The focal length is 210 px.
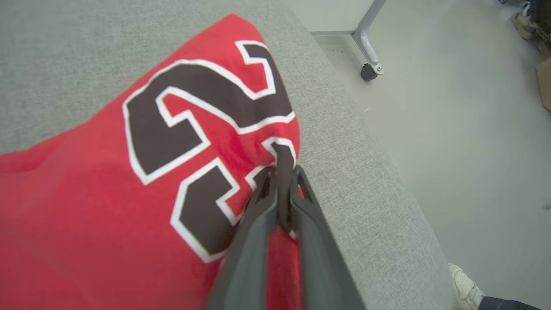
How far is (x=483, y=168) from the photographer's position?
0.786 m

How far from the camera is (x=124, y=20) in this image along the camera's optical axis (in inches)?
8.10

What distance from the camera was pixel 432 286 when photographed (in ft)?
0.642

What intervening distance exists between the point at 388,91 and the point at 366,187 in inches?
28.05

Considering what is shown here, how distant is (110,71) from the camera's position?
177 millimetres

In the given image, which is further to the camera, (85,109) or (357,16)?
(357,16)

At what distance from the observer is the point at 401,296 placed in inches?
7.16

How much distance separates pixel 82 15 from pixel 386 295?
15.05 inches

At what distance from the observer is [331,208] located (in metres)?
0.191

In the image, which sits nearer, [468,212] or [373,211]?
[373,211]

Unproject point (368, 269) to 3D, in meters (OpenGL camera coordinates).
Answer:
(0.081, -0.100, -0.182)

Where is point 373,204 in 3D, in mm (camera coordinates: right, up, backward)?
(95, -49, -207)

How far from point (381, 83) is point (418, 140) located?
9.76 inches

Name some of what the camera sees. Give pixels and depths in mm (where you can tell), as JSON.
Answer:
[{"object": "garment", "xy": [128, 180]}, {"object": "wheeled table leg", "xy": [366, 48], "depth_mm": 753}]

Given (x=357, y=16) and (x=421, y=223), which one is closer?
(x=421, y=223)

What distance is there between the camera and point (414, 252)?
0.664 feet

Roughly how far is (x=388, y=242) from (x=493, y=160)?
990 millimetres

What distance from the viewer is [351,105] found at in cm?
24.8
